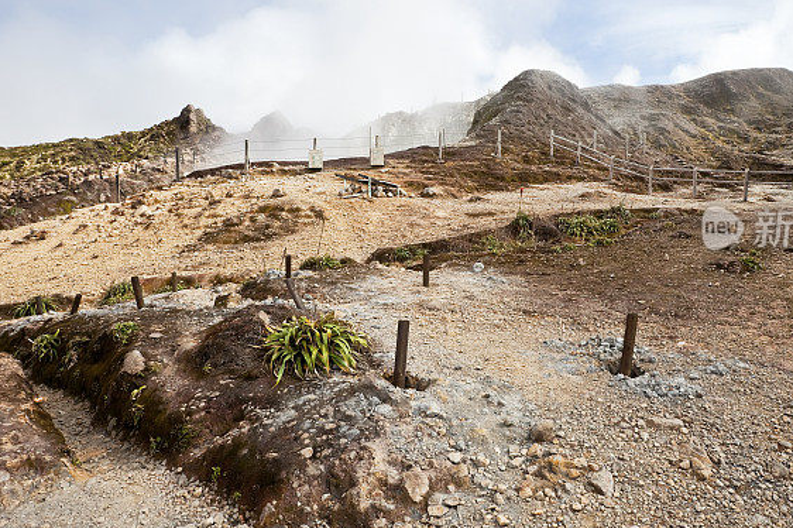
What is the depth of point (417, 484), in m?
4.89
